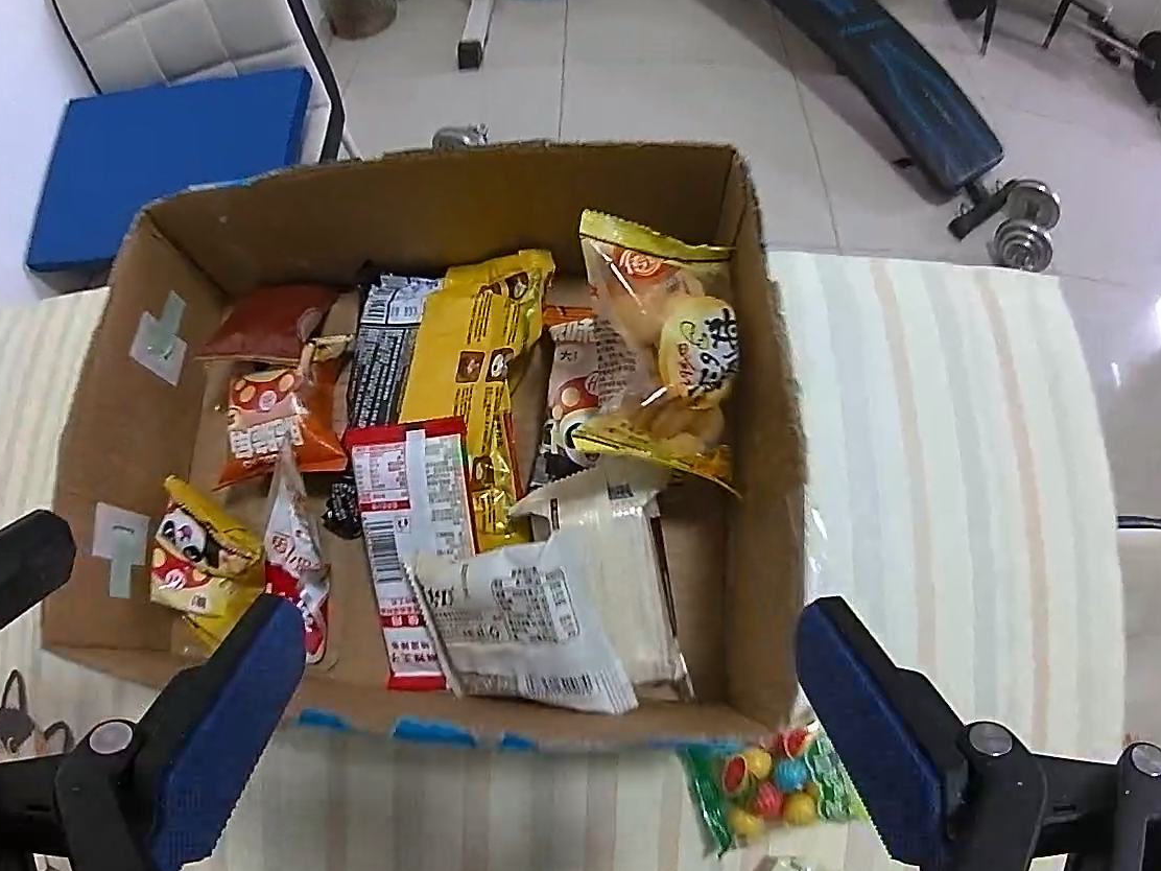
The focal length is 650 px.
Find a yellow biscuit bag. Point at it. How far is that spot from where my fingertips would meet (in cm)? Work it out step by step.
Where the fingertips would meet: pixel (556, 595), depth ≈ 12.9 cm
Yellow biscuit bag: pixel (665, 295), depth ≈ 25.9 cm
Forward = object depth - fingertip depth = 25.9 - 12.9 = 13.0 cm
Right of the fingertips ≈ 4.5 cm
Down from the fingertips ≈ -8.6 cm
Straight-line distance = √(forward² + right² + down²) = √(13.0² + 4.5² + (-8.6)²) = 16.2 cm
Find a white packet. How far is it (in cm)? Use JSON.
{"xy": [514, 625], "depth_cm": 25.2}
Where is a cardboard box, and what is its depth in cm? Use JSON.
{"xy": [427, 210], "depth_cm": 31.7}
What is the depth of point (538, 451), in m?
0.316
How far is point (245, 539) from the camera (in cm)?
30.3
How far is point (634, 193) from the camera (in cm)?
30.3
